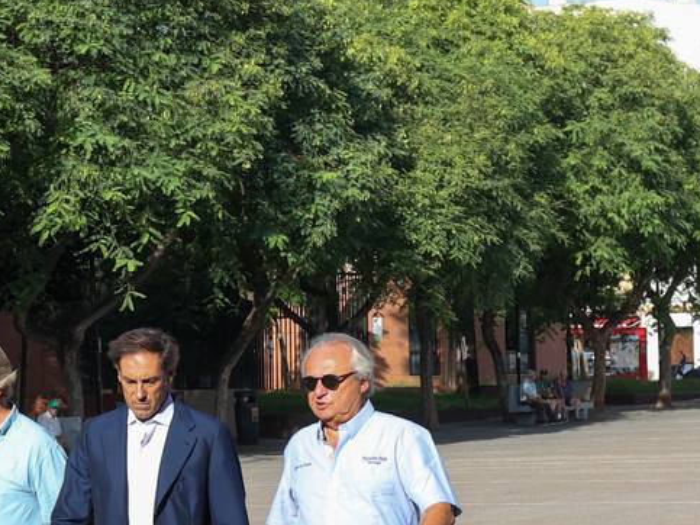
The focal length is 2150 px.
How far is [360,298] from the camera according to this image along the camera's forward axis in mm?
45465

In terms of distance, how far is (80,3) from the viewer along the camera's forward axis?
31.8m

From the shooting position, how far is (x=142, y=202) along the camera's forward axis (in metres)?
32.3

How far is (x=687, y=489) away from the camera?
2629 cm

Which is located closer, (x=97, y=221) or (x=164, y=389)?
(x=164, y=389)

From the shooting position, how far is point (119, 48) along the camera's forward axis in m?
32.0

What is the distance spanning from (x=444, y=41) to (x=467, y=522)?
2878 centimetres

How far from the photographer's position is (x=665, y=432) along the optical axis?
149 ft

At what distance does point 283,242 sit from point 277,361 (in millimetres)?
34269

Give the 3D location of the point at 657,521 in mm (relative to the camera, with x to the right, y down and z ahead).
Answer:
(3047, 2564, 21329)

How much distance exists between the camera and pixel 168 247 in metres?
36.3

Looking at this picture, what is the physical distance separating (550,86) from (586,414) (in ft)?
36.5

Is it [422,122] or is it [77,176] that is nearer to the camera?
[77,176]

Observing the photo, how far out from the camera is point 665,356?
64.7m

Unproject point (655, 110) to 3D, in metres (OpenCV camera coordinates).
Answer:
(7.63, -3.76, 54.43)

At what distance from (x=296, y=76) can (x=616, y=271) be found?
789 inches

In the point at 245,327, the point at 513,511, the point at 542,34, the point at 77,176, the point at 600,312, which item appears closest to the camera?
the point at 513,511

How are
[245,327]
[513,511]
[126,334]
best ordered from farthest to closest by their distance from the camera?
1. [245,327]
2. [513,511]
3. [126,334]

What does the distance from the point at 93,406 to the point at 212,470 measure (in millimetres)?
43428

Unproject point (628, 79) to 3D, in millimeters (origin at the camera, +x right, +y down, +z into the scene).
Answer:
(6898, -4528, 54143)

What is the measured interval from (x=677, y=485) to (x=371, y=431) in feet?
70.0

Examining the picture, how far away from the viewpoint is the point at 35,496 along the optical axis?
674cm
